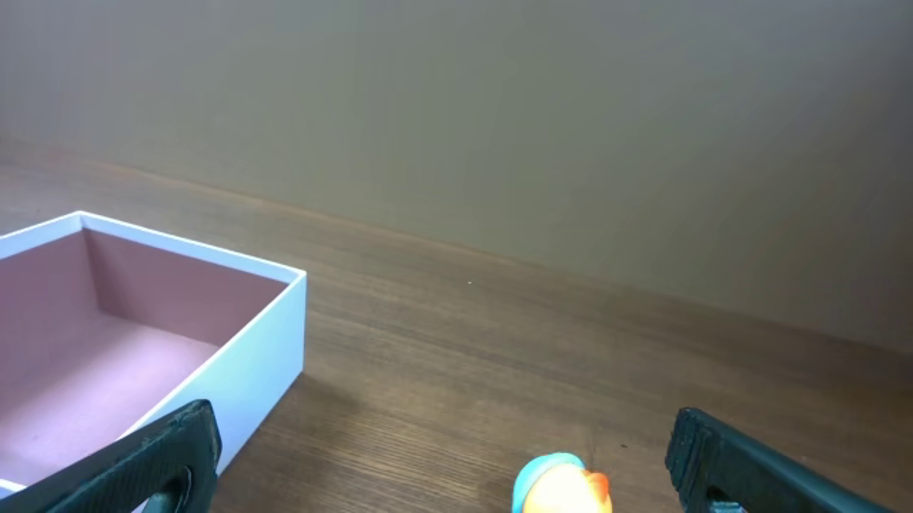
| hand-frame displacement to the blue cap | Right 5.6 centimetres, down 15.5 centimetres, forward 12.7 centimetres |
